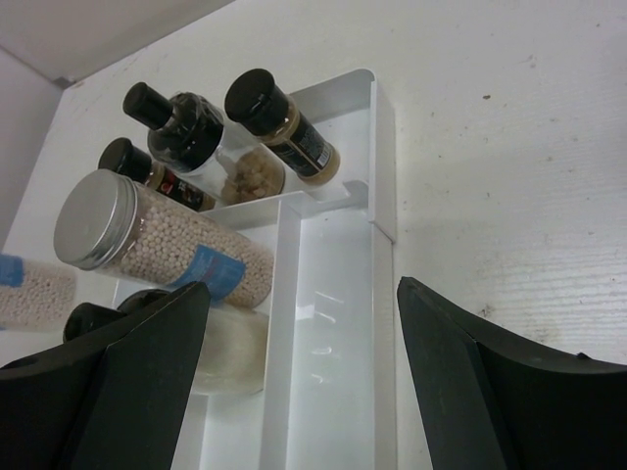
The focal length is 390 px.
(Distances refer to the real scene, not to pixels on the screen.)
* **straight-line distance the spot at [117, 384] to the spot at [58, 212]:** 60 cm
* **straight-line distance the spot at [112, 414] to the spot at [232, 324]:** 18 cm
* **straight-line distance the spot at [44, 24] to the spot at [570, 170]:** 79 cm
